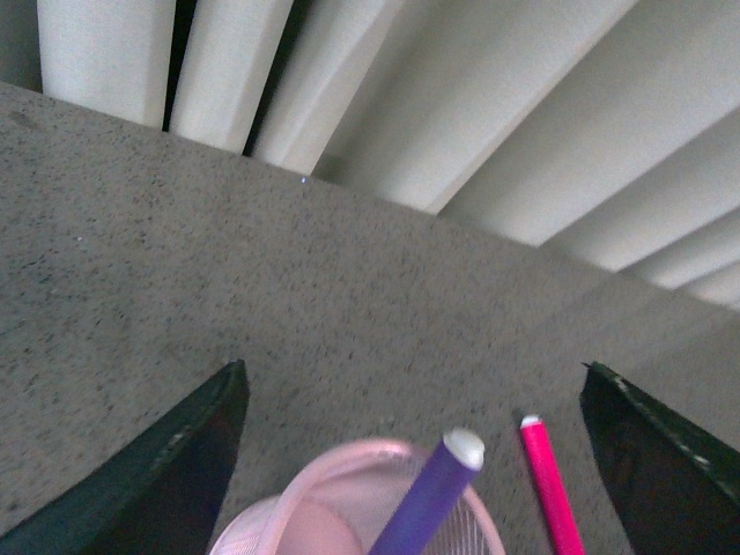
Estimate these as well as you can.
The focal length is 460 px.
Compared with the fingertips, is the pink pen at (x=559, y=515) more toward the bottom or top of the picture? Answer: The pink pen at (x=559, y=515) is closer to the bottom edge than the fingertips.
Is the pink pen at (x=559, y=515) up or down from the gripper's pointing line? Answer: Shift down.
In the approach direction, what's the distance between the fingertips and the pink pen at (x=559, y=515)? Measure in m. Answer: Around 0.10 m forward.
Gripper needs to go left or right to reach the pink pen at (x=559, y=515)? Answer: Should be right.
